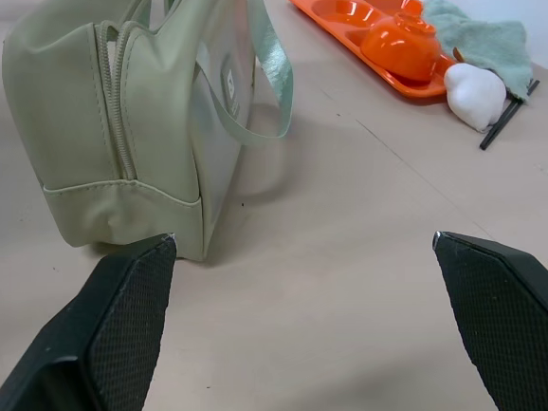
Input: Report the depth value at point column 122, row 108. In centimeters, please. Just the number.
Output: 19.1
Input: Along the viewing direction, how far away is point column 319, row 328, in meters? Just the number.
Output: 0.237
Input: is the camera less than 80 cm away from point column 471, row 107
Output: Yes
